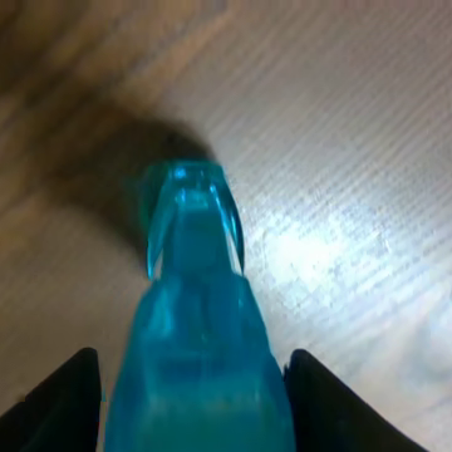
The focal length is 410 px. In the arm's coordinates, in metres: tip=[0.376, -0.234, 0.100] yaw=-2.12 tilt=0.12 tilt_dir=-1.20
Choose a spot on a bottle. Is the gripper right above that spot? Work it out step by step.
Bottle: pixel (199, 401)
Where the gripper would land: (170, 217)
Offset right in the picture ≈ 0.001 m
Offset up in the picture ≈ 0.010 m (measured in the arm's xy plane; from this camera angle, the point appears below the landing spot)
Picture right, in the arm's axes = (cos(yaw), sin(yaw)) = (cos(-2.12), sin(-2.12)) = (-0.522, -0.853)
Picture up, in the arm's axes = (-sin(yaw), cos(yaw)) = (0.853, -0.522)
Move = offset right · picture right + offset up · picture up = 0.001 · (-0.522, -0.853) + 0.010 · (0.853, -0.522) = (0.008, -0.006) m
New position = tip + move = (0.376, -0.234) + (0.008, -0.006) = (0.384, -0.240) m
Distance to move = √(0.008² + (-0.006)²) = 0.010 m
Lined up (within 0.02 m)? 0.010 < 0.02, so yes
